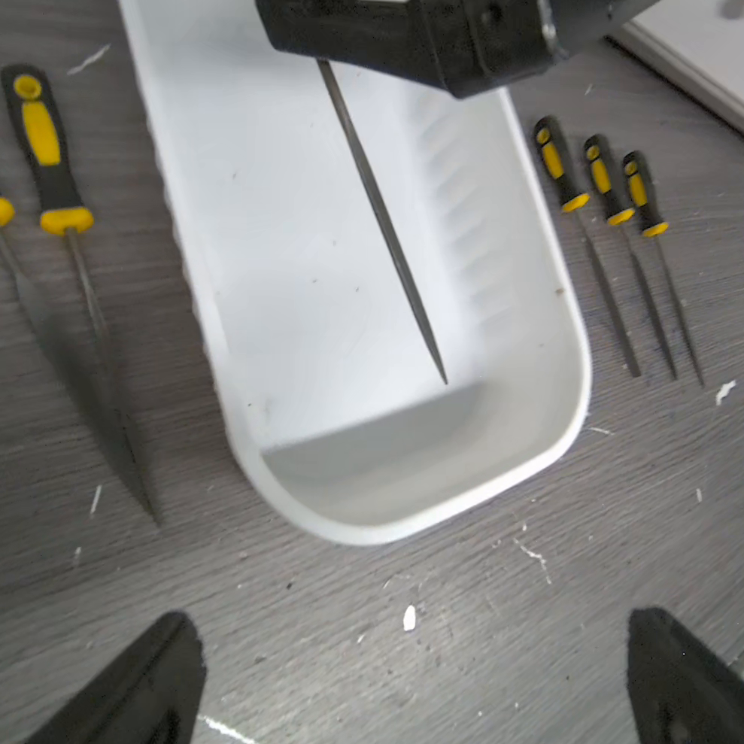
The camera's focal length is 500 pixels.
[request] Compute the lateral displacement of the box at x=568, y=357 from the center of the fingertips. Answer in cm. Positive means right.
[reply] +7.6
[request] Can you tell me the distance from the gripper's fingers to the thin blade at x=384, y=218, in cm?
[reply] 21.2
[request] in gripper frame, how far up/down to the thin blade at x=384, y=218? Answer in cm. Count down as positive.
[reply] -2.7
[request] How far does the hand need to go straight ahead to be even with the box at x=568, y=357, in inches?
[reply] 5.7
